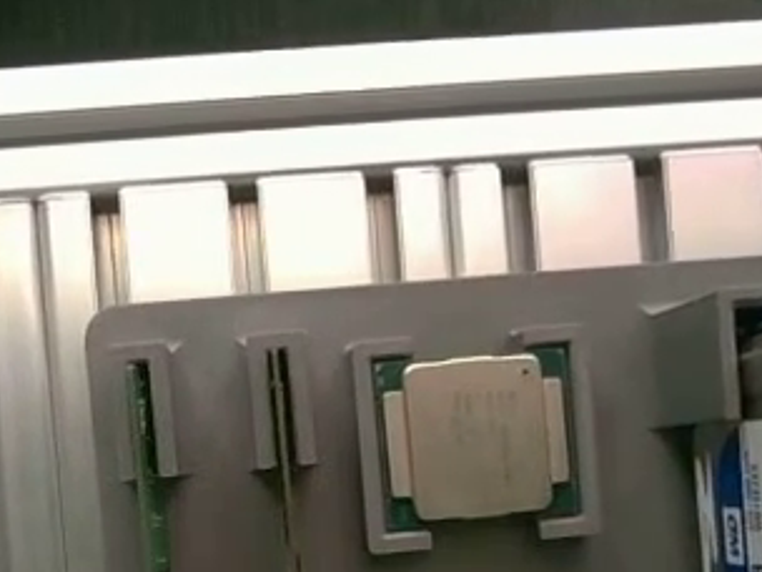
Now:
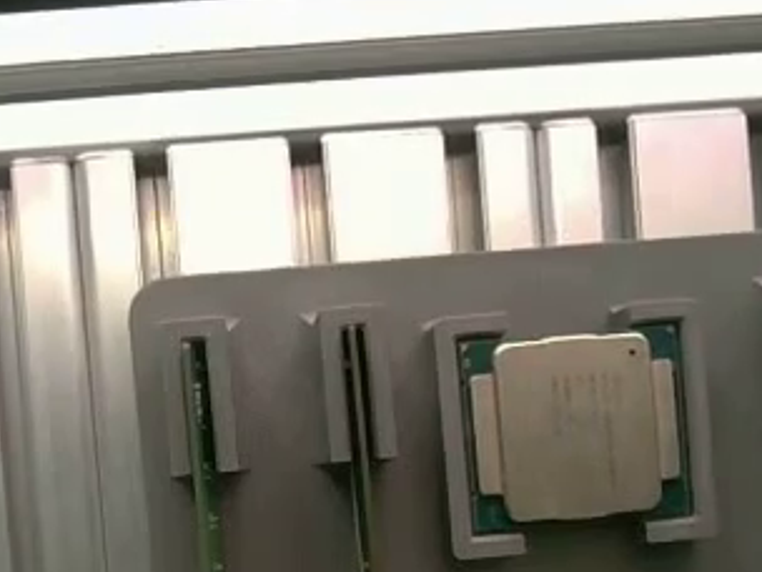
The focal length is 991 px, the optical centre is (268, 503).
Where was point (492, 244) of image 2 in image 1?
[407, 274]
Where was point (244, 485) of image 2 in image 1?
[186, 488]
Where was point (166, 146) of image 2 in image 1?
[119, 188]
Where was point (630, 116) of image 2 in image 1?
[530, 162]
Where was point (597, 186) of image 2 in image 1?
[502, 223]
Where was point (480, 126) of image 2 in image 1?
[397, 170]
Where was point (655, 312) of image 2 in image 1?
[547, 336]
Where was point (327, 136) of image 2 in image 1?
[261, 179]
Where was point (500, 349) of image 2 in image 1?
[409, 369]
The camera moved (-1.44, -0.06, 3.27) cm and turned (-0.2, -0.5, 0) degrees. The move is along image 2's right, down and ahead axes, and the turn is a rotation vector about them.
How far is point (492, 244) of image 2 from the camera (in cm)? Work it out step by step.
Match in image 1: (407, 274)
Lens distortion: small
Without the rotation = (407, 274) rotated by (0.2, 0.5, 0) degrees = (416, 270)
Shift in x = 416 − 492 = -76 px
Pixels from centre = 416 − 268 = 148 px
Depth = (focal length × move right − pixels from centre × move ahead) ÷ shift = (991 × (-1.44) − 148 × 3.27) ÷ (-76) = (-1427.04 − 483.96) ÷ (-76) = -1911 ÷ (-76) = 25.1 cm
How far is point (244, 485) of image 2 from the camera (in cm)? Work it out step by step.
Match in image 1: (186, 488)
Lens distortion: small
Without the rotation = (186, 488) rotated by (0.2, 0.5, 0) degrees = (195, 485)
Shift in x = 195 − 244 = -49 px
Pixels from centre = 195 − 268 = -73 px
Depth = (focal length × move right − pixels from centre × move ahead) ÷ shift = (991 × (-1.44) − (-73) × 3.27) ÷ (-49) = (-1427.04 − (-238.71)) ÷ (-49) = -1188.33 ÷ (-49) = 24.3 cm
